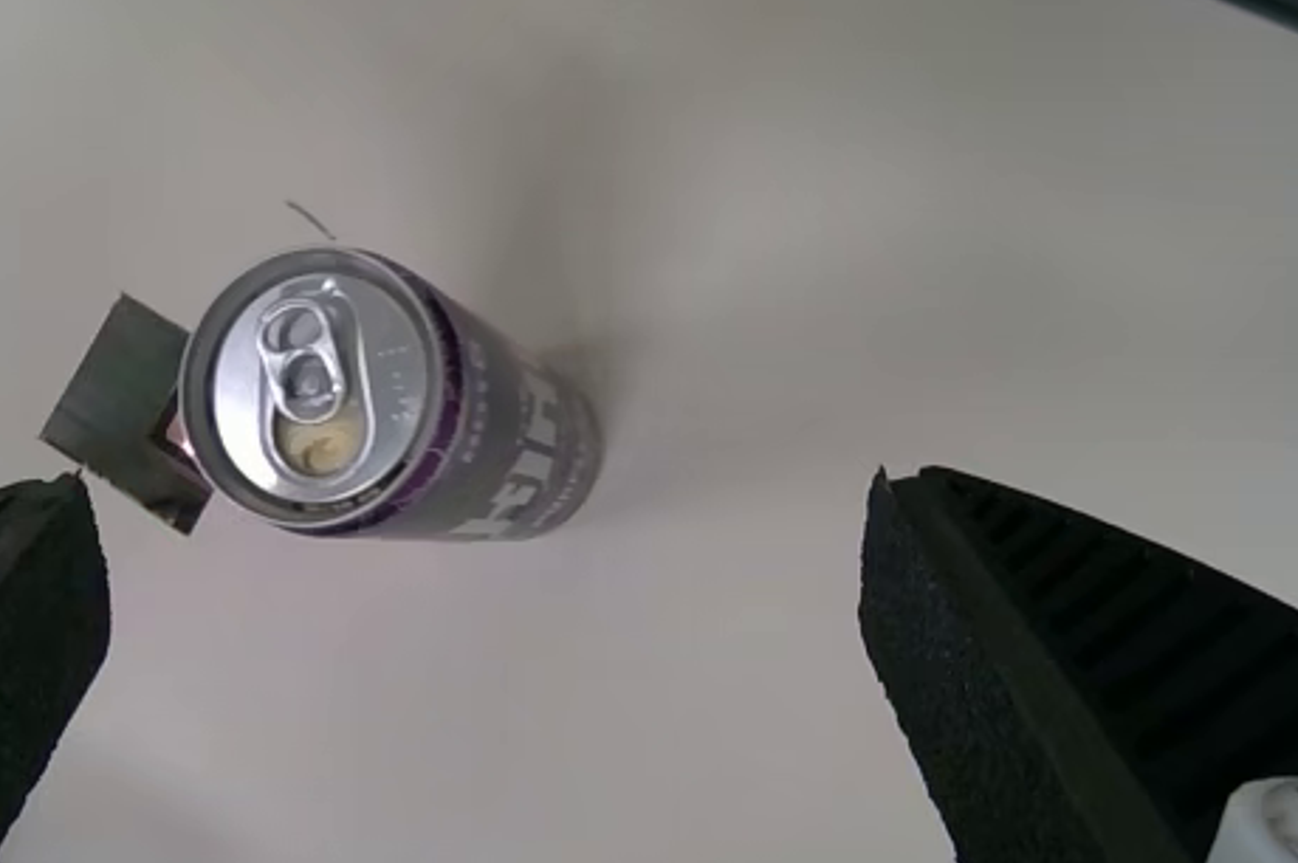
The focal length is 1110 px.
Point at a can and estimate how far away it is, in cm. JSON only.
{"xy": [351, 404], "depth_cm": 20.7}
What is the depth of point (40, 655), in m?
0.099
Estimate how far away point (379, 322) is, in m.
0.207
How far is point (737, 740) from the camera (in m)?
0.331
